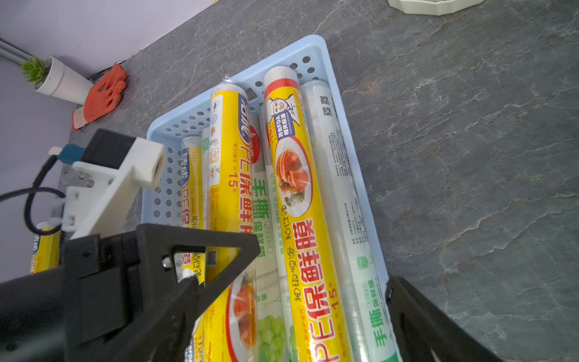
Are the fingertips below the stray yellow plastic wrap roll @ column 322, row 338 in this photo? No
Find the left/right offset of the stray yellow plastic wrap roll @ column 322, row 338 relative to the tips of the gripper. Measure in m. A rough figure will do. 0.02 m right
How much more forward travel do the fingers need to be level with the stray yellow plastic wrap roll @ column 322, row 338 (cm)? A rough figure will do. About 2 cm
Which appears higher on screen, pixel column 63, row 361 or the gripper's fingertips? The gripper's fingertips
